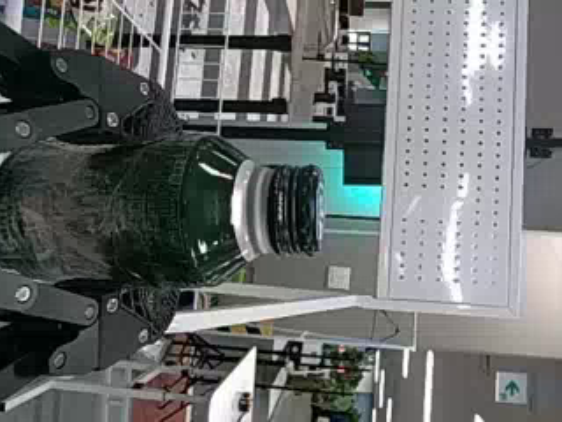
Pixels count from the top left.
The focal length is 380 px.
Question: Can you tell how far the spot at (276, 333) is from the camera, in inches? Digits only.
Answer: 86.4

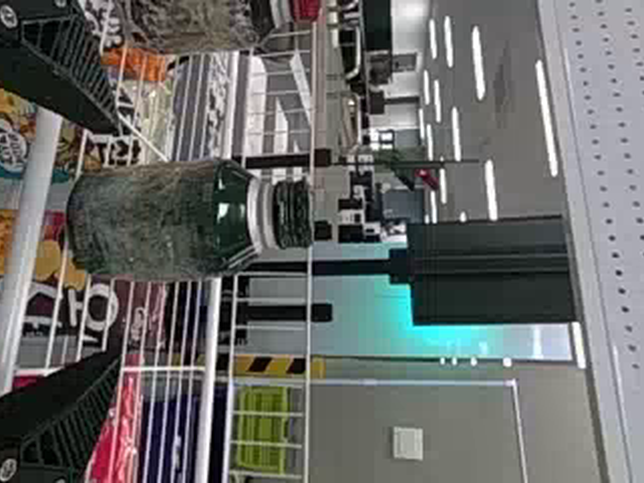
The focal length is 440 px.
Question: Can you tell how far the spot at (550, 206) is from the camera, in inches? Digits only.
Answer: 164.9

